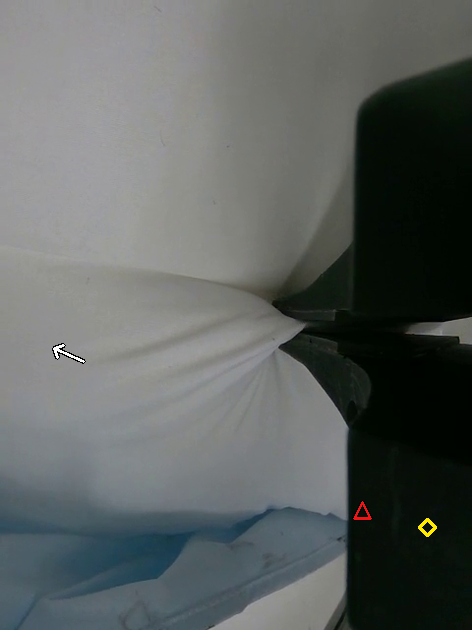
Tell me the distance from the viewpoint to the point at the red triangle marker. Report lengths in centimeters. around 3.3cm
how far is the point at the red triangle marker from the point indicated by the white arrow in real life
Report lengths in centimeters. around 14.4cm
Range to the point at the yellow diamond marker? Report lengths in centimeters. around 3.0cm
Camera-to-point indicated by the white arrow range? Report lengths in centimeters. around 15.2cm
